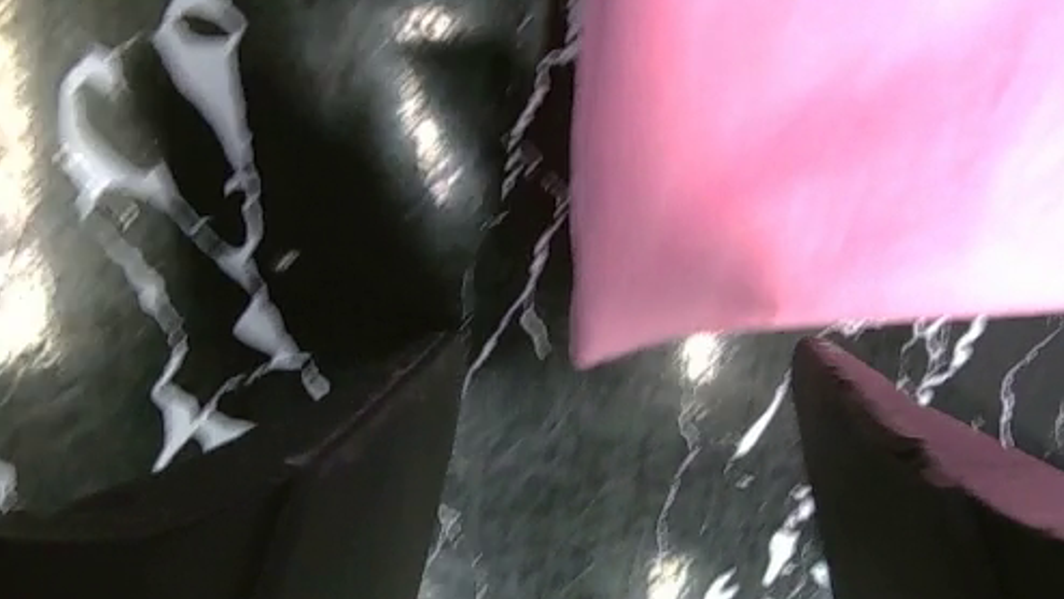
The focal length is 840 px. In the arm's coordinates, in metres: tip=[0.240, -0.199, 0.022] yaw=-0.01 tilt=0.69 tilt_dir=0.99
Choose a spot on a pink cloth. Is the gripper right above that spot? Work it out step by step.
Pink cloth: pixel (953, 5)
Where the gripper would land: (597, 341)
Gap right in the picture: about 0.070 m
Gap up in the picture: about 0.063 m
Picture right, in the arm's axes = (cos(yaw), sin(yaw)) = (cos(-0.01), sin(-0.01)) = (1.000, -0.010)
Picture up, in the arm's axes = (-sin(yaw), cos(yaw)) = (0.010, 1.000)
Move = gap right * picture right + gap up * picture up = 0.070 * (1.000, -0.010) + 0.063 * (0.010, 1.000) = (0.071, 0.062) m
Target = tip + move = (0.240, -0.199) + (0.071, 0.062) = (0.311, -0.137) m
Length of the move = sqrt(0.071^2 + 0.062^2) = 0.094 m
Lined up (within 0.02 m)? 0.094 >= 0.02, so no
